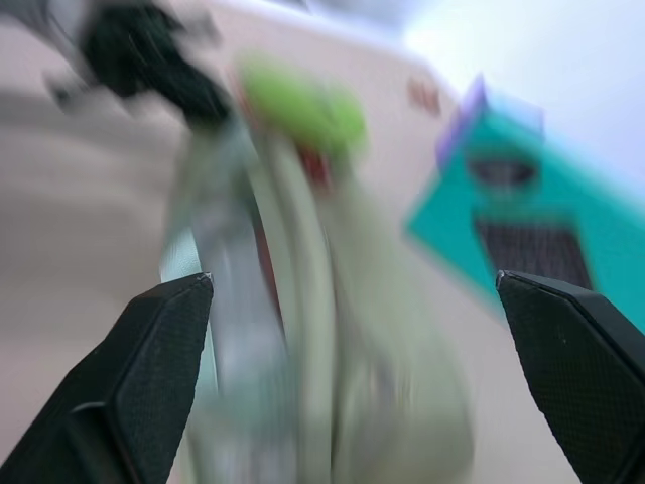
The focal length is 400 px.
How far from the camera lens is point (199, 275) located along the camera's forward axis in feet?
0.331

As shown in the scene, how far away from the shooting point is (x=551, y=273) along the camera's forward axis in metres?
0.360

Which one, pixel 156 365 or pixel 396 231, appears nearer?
pixel 156 365

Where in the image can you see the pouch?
(333, 334)

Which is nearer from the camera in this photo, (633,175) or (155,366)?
(155,366)

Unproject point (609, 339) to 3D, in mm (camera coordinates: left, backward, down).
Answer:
(-48, -65, 16)

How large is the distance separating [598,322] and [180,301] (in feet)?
0.257

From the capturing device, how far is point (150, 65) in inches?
9.11

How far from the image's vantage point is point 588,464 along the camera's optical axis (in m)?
0.069

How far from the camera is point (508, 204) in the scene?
36.1cm

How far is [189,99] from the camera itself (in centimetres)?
23.1

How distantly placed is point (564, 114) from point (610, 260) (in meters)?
0.376

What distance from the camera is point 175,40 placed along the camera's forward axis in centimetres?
23.7

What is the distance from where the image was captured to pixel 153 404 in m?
0.067

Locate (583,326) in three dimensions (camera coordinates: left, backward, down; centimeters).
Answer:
(-4.7, -7.0, 1.5)

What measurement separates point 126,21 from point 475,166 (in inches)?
11.70

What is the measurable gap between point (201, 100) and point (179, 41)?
0.042 metres

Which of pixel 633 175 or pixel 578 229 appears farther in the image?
pixel 633 175
